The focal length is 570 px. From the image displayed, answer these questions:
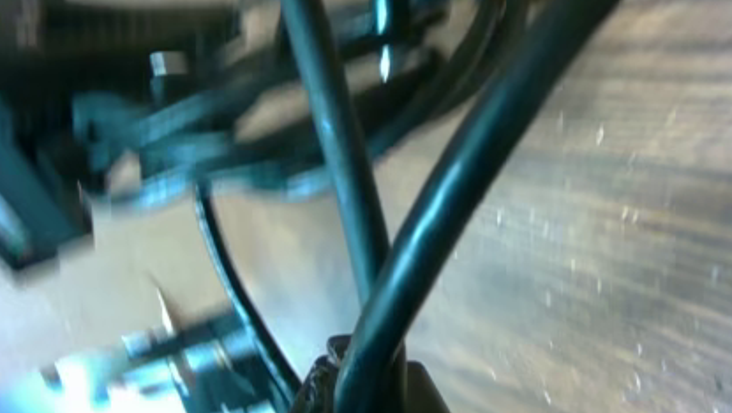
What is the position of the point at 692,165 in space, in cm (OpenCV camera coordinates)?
(6.7, -0.8, 11.3)

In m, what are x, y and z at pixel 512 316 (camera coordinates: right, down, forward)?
(0.050, 0.037, 0.196)

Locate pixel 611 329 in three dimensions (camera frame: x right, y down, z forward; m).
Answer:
(0.066, 0.033, 0.152)

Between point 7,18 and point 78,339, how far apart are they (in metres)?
0.787

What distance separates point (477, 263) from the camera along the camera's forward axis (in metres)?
0.205

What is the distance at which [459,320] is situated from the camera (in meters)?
0.234

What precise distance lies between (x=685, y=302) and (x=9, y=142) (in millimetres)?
180

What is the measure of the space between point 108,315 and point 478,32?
84.2cm

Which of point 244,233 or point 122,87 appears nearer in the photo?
point 122,87

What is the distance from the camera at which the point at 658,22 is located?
0.109m

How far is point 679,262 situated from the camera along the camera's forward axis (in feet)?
0.407

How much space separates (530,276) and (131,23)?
5.80 inches

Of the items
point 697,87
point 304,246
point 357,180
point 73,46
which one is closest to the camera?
point 357,180

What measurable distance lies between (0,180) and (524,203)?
15.3 cm

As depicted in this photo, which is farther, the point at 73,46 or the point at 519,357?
the point at 519,357

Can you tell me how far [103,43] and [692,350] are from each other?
17.7 centimetres

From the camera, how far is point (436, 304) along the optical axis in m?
0.249

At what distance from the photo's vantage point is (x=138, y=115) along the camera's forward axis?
17.1 cm

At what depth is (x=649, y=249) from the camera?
0.131 meters

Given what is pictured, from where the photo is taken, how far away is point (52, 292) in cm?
81.0

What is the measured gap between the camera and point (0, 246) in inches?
7.24

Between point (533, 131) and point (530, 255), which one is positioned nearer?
point (533, 131)

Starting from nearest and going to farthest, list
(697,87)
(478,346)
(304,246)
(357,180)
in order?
1. (357,180)
2. (697,87)
3. (478,346)
4. (304,246)
